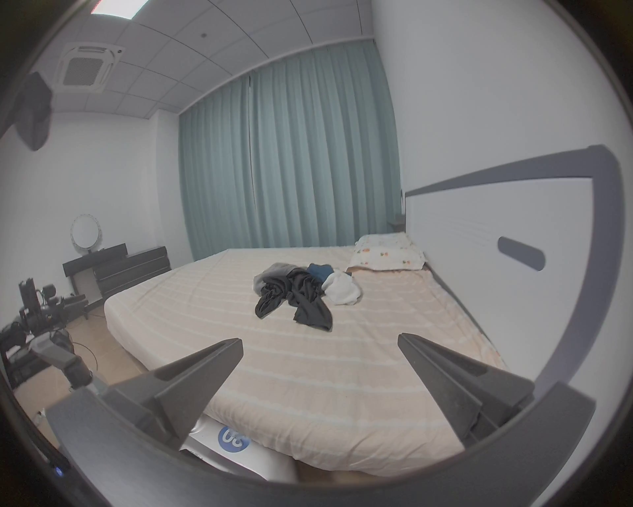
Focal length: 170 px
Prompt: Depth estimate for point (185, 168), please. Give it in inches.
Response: 88.9 in

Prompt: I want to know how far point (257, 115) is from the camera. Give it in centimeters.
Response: 171.7 cm

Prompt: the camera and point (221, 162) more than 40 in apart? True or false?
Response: True

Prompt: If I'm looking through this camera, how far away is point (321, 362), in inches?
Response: 15.0 in

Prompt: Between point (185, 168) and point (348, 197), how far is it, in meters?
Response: 2.733 m

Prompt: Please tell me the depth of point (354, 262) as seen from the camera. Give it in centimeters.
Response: 93.6 cm

